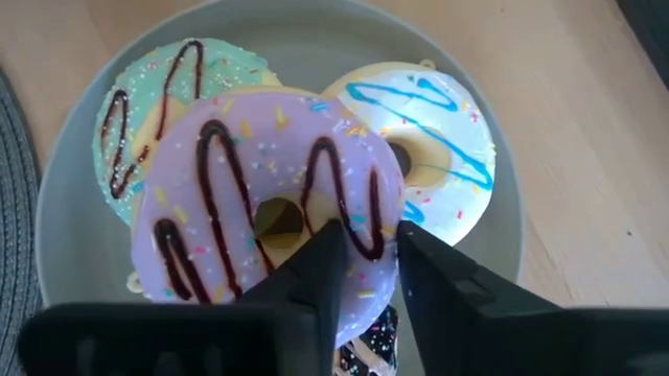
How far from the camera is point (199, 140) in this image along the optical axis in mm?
88

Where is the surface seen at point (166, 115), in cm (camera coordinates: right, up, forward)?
(-6.2, 2.6, 12.3)

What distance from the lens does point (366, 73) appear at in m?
0.132

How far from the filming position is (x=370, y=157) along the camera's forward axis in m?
0.092

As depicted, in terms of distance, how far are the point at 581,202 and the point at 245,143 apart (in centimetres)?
16.5

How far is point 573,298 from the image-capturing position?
16.2cm

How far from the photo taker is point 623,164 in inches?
6.64

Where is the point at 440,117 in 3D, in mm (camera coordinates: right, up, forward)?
(41, 28, 134)

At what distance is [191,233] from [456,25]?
6.15 inches

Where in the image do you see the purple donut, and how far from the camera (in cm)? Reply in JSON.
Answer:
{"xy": [251, 188], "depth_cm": 9.1}

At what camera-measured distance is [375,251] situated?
0.312 ft

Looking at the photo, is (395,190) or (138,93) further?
(138,93)

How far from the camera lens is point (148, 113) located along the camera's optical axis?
0.122 meters

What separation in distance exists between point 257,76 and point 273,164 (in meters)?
0.043

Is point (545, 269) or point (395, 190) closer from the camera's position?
point (395, 190)

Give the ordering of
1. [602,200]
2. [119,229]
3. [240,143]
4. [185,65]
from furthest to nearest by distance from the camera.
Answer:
[602,200], [119,229], [185,65], [240,143]

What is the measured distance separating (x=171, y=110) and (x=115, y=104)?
0.021 m

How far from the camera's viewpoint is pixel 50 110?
151 mm
